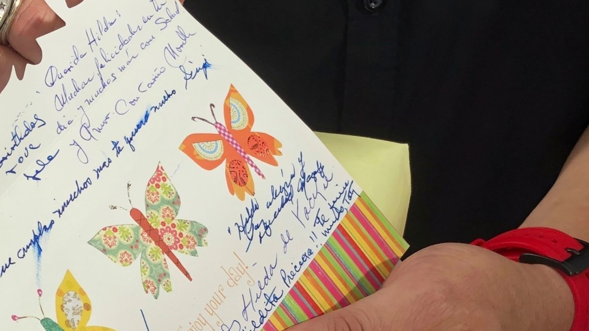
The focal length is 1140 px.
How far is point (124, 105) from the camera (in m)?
0.415
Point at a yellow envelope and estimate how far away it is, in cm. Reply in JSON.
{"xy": [377, 171], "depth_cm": 48.8}
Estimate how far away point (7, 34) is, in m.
0.383
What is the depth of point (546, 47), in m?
0.520
